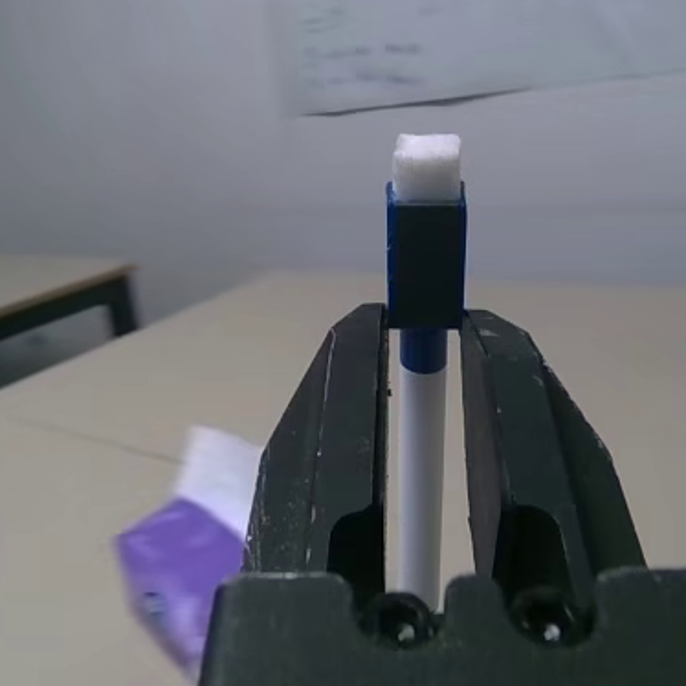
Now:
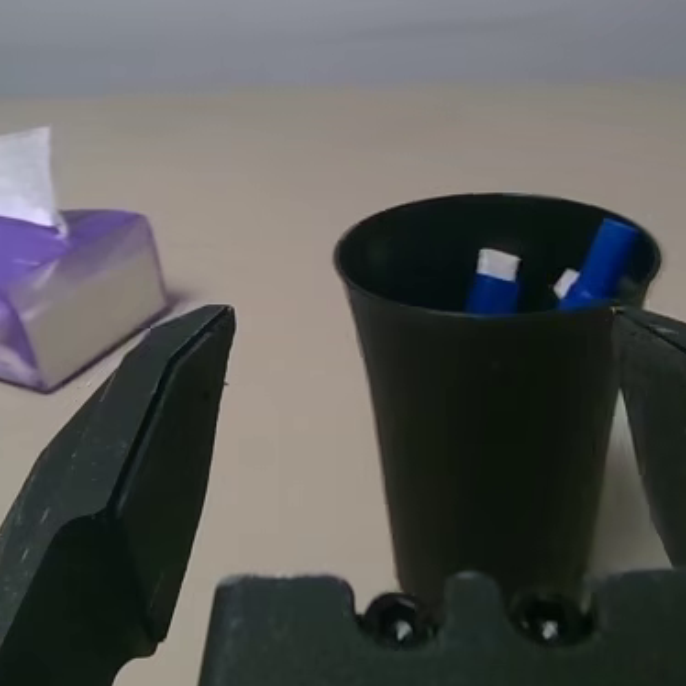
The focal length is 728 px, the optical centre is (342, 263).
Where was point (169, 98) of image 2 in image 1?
hidden
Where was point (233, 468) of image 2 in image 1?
out of view
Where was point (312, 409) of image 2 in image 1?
out of view
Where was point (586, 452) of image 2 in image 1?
out of view
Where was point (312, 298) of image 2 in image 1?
hidden
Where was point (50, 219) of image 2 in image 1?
hidden
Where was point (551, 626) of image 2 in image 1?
on the gripper
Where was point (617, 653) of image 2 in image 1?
on the gripper
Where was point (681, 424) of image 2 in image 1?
on the gripper
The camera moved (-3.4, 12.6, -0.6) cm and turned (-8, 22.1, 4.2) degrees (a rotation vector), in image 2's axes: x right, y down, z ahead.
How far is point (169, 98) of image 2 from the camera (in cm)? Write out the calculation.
Same point in image 1: hidden, so can't triangulate
Depth by eye ~ 112.6 cm
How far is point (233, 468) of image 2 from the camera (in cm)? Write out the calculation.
Same point in image 1: out of view, so can't triangulate
Depth by eye ~ 28.9 cm
